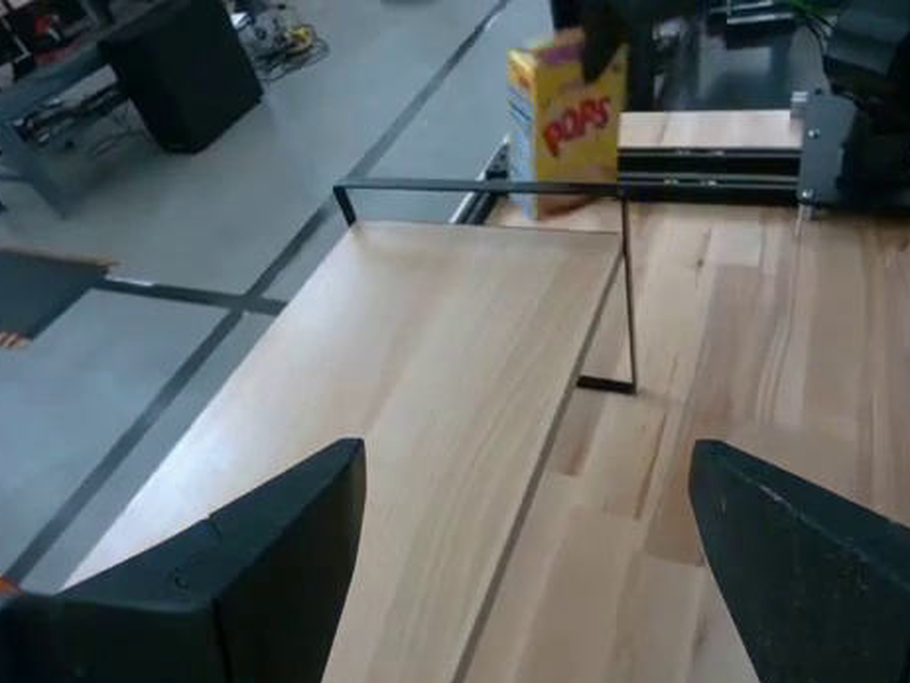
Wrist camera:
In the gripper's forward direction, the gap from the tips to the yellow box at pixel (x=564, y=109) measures 37.4 centimetres.
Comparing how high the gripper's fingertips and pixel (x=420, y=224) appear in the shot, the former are lower.
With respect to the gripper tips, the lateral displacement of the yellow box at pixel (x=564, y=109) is 4.7 centimetres right.
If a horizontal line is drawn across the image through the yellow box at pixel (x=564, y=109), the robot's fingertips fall below it.
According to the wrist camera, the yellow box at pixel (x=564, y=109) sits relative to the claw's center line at 6.8 centimetres up.
